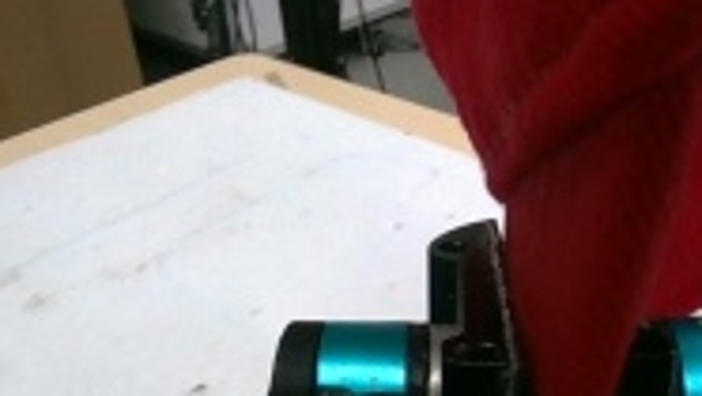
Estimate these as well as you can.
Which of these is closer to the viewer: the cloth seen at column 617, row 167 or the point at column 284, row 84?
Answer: The nearer one is the cloth seen at column 617, row 167.
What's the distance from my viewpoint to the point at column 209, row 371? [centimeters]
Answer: 38.4 centimetres from the camera.
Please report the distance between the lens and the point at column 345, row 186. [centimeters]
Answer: It's 52.8 centimetres away.
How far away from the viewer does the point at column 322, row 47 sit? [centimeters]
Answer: It's 160.3 centimetres away.
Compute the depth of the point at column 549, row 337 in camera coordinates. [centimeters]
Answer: Roughly 7.8 centimetres from the viewpoint.
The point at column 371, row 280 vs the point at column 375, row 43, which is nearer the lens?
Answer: The point at column 371, row 280, I think.
